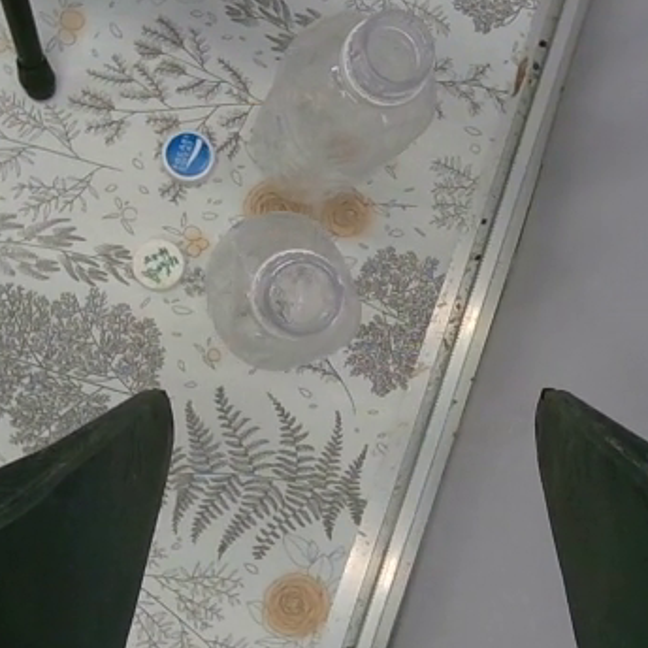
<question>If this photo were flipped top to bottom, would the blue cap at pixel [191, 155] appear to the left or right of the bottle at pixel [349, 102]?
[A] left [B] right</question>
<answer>[A]</answer>
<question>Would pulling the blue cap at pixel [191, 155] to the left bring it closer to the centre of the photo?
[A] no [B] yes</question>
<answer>[A]</answer>
